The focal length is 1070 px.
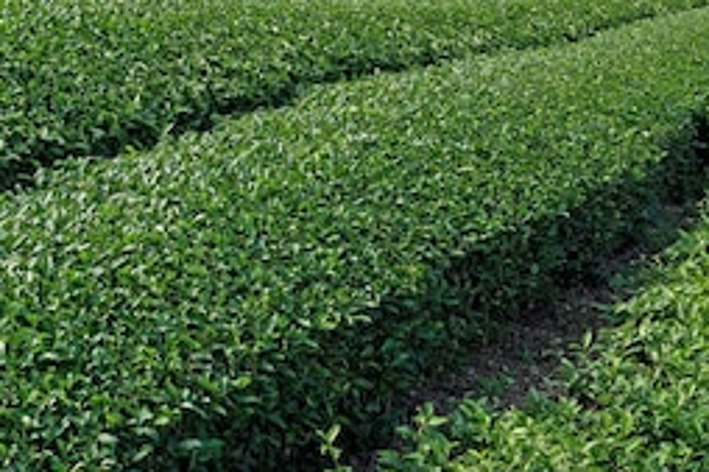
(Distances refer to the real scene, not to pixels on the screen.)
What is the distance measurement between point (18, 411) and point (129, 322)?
675 millimetres

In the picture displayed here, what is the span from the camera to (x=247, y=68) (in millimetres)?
7652

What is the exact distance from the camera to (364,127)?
643 centimetres

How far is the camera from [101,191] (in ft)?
16.5

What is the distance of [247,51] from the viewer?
7.93 metres

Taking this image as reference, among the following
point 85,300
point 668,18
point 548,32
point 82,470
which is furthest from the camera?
point 668,18

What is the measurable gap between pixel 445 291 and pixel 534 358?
1184 millimetres

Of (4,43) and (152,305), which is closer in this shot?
(152,305)

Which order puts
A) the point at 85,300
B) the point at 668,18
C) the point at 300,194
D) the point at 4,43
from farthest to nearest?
the point at 668,18
the point at 4,43
the point at 300,194
the point at 85,300

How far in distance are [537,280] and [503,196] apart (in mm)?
633

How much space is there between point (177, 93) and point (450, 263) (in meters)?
2.47

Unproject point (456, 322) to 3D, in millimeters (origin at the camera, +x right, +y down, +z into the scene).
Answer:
(495, 418, 5383)

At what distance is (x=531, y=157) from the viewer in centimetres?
667

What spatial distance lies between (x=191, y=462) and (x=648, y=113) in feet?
20.0

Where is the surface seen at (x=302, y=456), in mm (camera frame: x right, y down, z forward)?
(-223, 913, 4553)

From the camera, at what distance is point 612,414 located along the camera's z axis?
4889mm

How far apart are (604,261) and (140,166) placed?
3589 millimetres

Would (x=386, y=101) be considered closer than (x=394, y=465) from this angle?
No

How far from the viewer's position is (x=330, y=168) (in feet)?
18.1

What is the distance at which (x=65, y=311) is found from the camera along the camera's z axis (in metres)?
3.71

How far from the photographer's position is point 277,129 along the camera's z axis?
6.28 m

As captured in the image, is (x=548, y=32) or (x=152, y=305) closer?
(x=152, y=305)

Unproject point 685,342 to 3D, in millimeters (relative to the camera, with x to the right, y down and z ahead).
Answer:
(1707, 538, 5755)
